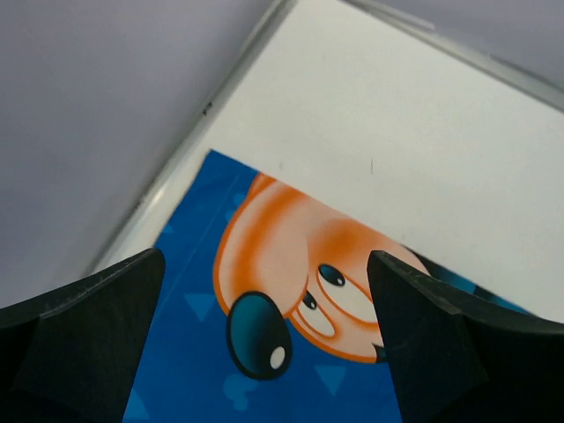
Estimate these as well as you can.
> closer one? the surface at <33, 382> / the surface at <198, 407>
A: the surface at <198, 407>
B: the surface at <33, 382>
B: the surface at <33, 382>
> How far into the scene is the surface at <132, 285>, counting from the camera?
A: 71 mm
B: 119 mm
B: 119 mm
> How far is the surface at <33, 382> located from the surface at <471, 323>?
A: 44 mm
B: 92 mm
B: 92 mm
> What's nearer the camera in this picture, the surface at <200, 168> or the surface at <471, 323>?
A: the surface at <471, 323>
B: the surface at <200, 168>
A: the surface at <471, 323>
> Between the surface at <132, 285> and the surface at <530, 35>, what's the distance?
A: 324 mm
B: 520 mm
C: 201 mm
B: 520 mm
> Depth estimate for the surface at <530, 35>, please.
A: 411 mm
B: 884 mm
A: 411 mm
